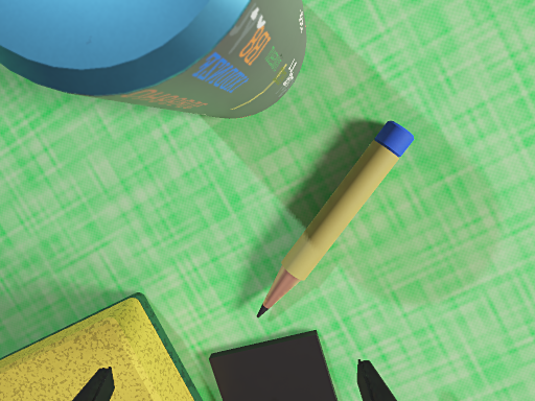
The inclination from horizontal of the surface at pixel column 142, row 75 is 45°.
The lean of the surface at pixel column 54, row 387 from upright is 90°.
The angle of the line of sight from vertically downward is 12°.
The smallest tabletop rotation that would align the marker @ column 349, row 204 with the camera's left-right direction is 55°.
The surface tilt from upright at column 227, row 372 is 90°.
